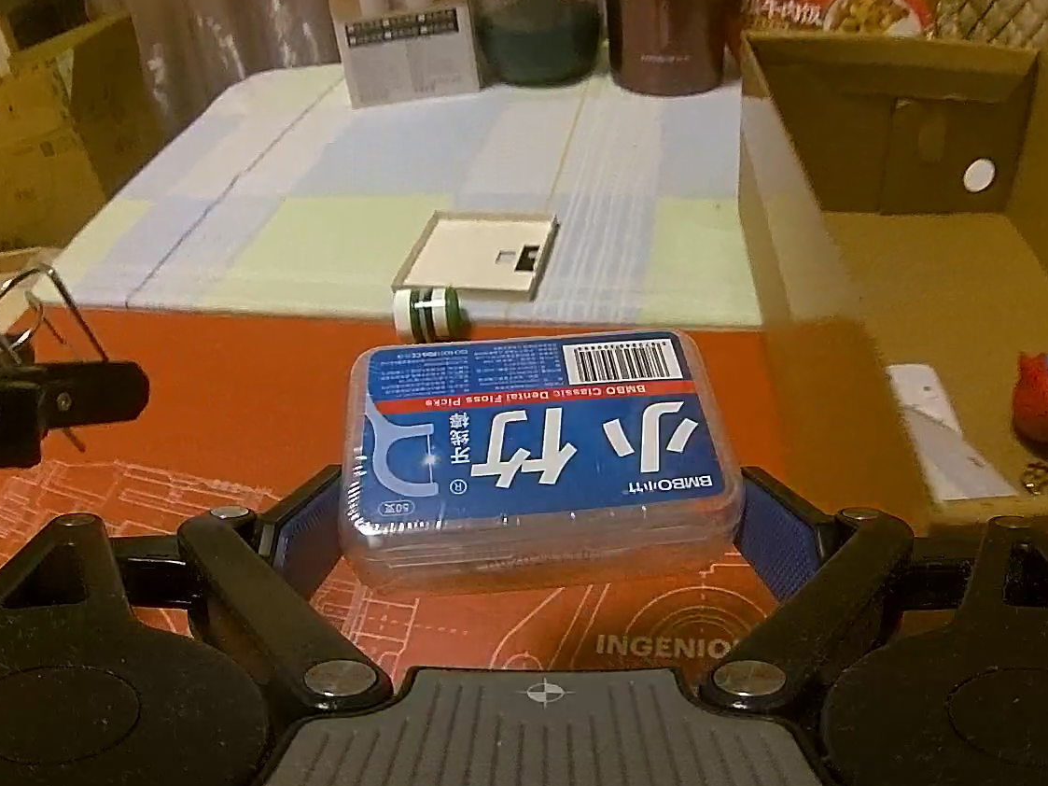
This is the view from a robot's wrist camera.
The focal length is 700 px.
How long does the blue label measure from end to end?
6.6 cm

Tell me the distance from the camera to the blue label.
13.2 cm

